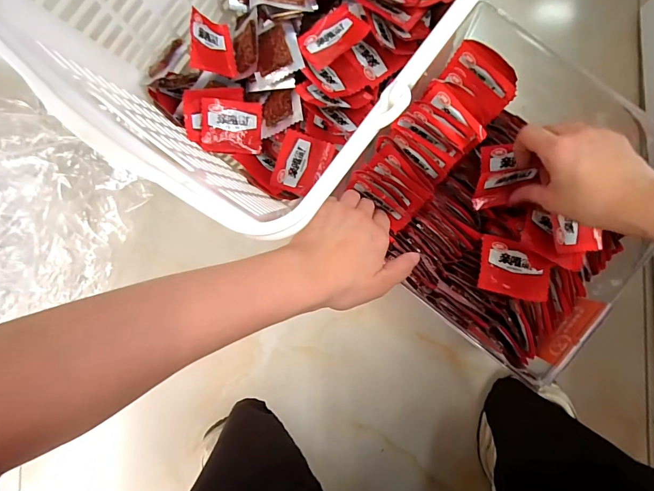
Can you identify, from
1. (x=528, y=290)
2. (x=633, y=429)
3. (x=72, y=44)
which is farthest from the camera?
(x=633, y=429)

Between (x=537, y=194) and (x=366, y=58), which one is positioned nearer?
(x=537, y=194)

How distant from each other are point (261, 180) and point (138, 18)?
0.662 ft

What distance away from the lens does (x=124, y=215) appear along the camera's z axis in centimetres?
47.3

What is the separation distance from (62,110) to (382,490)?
0.513 metres

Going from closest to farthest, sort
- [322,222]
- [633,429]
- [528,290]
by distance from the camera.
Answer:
[322,222], [528,290], [633,429]

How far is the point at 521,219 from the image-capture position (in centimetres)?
38.1

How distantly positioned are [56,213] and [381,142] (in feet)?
1.376

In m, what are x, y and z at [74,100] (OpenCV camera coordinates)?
(-0.176, -0.101, 0.257)

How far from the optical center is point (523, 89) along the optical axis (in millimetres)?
427

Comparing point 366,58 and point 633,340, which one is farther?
point 633,340

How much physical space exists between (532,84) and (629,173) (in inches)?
7.39

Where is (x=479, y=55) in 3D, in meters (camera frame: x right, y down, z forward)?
(0.149, -0.186, 0.358)

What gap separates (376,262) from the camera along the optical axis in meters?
0.299

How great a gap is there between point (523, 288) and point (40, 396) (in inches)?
15.73

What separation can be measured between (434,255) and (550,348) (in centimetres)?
15.1

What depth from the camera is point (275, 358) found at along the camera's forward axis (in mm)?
481

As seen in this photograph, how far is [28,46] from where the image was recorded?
0.267 meters

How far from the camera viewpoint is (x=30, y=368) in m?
0.172

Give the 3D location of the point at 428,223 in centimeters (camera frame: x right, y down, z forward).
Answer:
(11.4, -2.4, 41.5)

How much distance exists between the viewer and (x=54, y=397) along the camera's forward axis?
17.5cm

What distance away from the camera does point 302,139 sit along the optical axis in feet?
1.363
